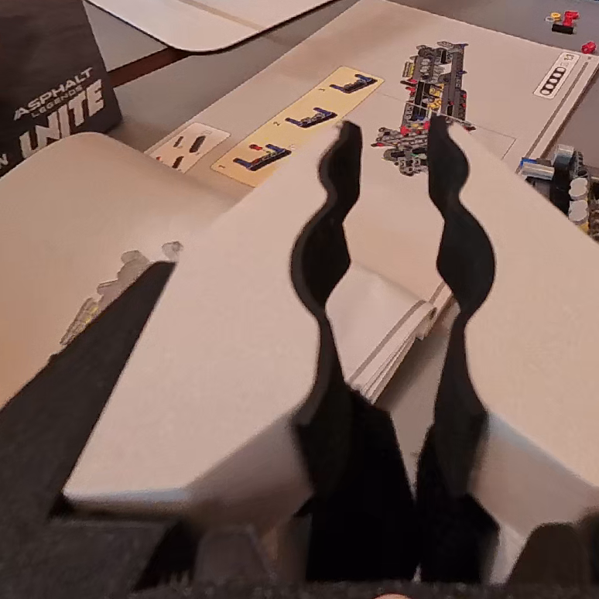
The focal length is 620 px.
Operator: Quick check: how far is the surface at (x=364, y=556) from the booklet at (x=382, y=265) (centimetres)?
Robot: About 12cm, straight-line.
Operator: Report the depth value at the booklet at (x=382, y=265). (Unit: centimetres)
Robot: Approximately 29cm.
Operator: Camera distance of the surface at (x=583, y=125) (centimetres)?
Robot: About 35cm from the camera.
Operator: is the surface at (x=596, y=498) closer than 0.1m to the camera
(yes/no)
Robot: yes
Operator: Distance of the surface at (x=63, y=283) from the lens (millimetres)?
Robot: It's about 282mm away.
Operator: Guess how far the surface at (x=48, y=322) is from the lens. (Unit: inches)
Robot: It's 11in away.
